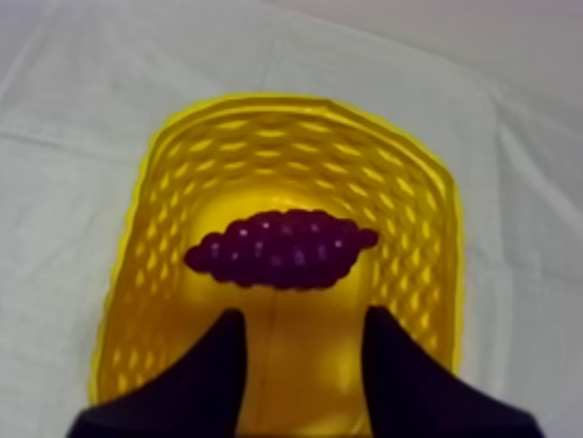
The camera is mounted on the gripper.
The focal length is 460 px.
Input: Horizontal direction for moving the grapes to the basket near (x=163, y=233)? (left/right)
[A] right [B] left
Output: B
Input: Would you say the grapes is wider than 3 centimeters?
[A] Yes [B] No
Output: A
